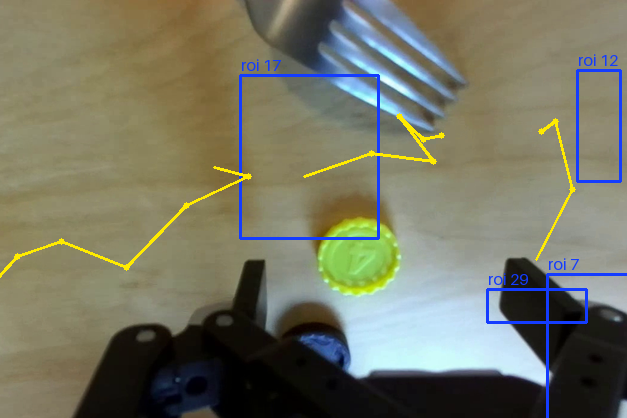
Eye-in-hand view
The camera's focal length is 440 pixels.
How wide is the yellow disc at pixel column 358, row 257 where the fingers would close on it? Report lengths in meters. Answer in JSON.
{"estimate_m": 0.032}
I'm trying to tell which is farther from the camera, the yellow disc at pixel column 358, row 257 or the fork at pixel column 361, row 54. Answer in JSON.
{"estimate": "yellow disc"}
